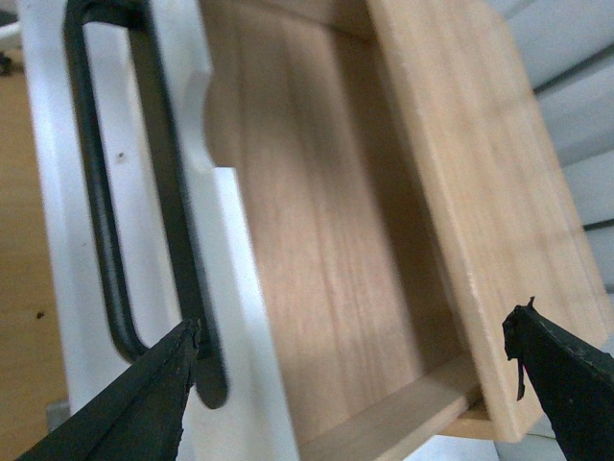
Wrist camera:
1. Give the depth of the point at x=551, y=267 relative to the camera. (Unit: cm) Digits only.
28.6
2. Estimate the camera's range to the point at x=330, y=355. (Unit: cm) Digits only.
23.2
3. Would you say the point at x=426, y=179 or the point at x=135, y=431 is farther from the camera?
point at x=426, y=179
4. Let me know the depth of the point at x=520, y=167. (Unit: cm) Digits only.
30.8
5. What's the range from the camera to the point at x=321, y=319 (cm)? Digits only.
23.8
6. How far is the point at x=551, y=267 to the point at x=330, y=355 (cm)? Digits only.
18.5
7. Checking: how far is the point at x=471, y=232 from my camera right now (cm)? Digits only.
21.9
